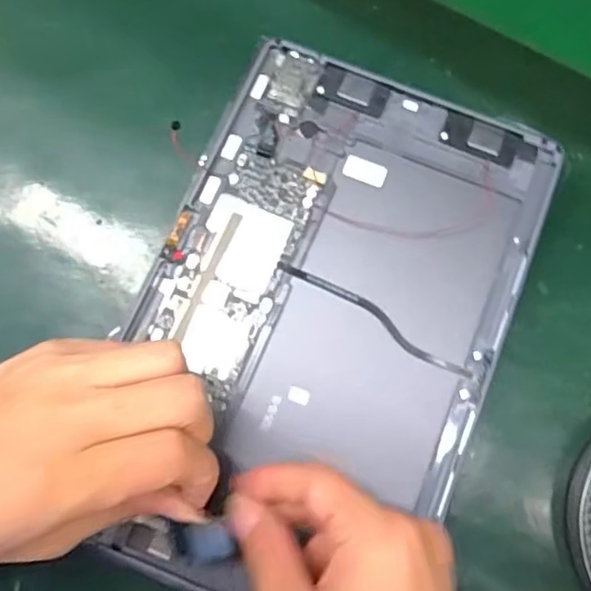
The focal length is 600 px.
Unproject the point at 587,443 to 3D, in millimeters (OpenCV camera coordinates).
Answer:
(145, 73, 289)

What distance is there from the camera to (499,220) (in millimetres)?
291

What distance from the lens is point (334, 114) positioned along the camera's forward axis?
0.308 m

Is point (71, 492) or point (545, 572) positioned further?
point (545, 572)

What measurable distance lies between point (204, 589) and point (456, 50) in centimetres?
30.4

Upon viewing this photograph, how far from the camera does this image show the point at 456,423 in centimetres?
27.3

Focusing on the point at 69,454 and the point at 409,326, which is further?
the point at 409,326

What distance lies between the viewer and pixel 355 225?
299mm

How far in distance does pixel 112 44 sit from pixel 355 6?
0.143 meters

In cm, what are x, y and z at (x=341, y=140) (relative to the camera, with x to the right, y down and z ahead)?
(2.4, -8.1, 30.6)

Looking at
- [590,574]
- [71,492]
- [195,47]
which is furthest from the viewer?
[195,47]

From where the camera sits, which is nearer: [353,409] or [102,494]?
[102,494]

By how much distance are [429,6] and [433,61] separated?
3.8 cm

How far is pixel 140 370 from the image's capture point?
8.98 inches

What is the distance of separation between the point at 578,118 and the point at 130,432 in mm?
281

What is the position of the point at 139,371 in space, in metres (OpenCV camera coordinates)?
(-0.055, 0.027, 0.228)

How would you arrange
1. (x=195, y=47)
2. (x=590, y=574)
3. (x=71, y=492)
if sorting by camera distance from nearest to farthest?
(x=71, y=492) < (x=590, y=574) < (x=195, y=47)

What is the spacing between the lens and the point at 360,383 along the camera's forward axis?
285 millimetres

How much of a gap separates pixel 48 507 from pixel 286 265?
0.142 m

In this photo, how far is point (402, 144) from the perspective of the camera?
11.98 inches

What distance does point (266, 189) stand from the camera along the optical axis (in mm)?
303

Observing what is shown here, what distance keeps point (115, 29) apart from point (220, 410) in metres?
0.231

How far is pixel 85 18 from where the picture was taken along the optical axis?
0.361m
